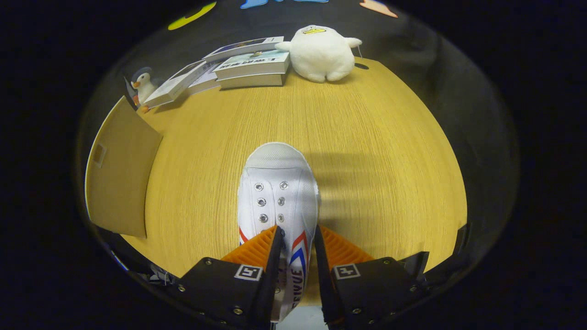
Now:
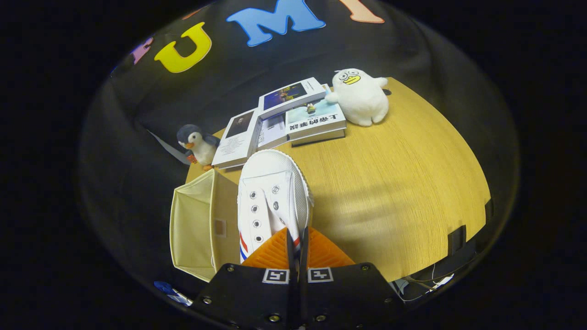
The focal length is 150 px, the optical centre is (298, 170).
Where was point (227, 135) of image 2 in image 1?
[172, 78]
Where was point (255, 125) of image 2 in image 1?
[197, 68]
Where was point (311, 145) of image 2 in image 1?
[239, 89]
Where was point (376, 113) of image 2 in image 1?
[333, 68]
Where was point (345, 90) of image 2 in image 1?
[301, 39]
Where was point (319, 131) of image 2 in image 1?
[250, 73]
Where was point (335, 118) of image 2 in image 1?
[273, 60]
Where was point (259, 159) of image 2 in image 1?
moved
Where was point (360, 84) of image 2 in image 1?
[322, 35]
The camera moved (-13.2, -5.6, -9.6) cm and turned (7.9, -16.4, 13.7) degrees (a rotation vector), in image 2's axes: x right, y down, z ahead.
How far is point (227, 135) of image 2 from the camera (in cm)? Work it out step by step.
Match in image 1: (172, 78)
Lens distortion: too large to triangulate
Estimated depth ≈ 52.8 cm
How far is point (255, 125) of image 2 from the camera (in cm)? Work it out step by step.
Match in image 1: (197, 68)
Lens distortion: too large to triangulate
Estimated depth ≈ 49.5 cm
